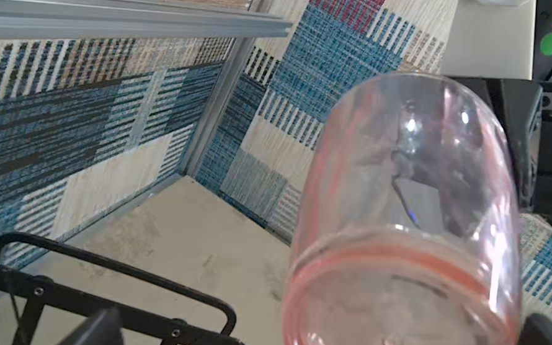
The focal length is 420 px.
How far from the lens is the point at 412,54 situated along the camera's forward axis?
75.1 centimetres

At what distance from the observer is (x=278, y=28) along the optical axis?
0.732 meters

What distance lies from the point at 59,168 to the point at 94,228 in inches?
6.09

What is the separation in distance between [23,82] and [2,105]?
0.094 feet

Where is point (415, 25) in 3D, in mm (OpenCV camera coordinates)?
(263, -260, 732)

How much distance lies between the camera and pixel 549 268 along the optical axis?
31.10 inches

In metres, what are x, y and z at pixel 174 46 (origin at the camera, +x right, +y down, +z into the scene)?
(-0.158, -0.191, 0.658)

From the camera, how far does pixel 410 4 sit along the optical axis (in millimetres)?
723

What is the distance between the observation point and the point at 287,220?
3.151 feet

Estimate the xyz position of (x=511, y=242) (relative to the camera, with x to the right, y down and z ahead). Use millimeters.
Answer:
(70, 19, 121)

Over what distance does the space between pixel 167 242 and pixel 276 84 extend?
13.80 inches

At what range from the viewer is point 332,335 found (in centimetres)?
12.7

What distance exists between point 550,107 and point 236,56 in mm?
705

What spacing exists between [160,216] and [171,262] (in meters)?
0.100

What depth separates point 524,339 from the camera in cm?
9.5

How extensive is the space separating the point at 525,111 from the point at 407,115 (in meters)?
0.093

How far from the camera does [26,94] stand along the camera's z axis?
462 millimetres

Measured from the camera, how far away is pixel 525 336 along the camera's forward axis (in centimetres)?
9.5
